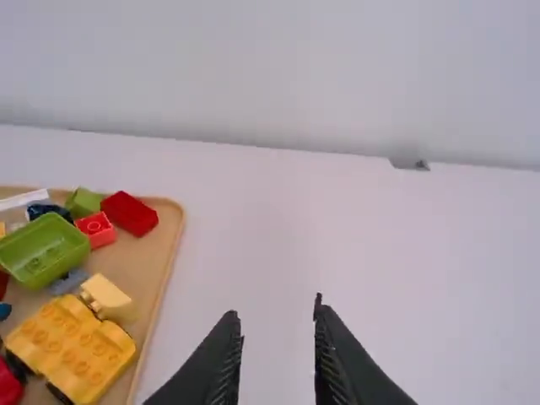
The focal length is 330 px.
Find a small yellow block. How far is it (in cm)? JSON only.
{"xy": [112, 300], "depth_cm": 28.8}
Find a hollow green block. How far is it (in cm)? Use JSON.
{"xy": [42, 254], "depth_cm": 30.7}
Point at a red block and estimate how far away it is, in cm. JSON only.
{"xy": [129, 213], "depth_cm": 38.1}
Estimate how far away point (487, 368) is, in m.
0.311
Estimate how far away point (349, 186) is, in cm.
50.4
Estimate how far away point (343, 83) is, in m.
0.522
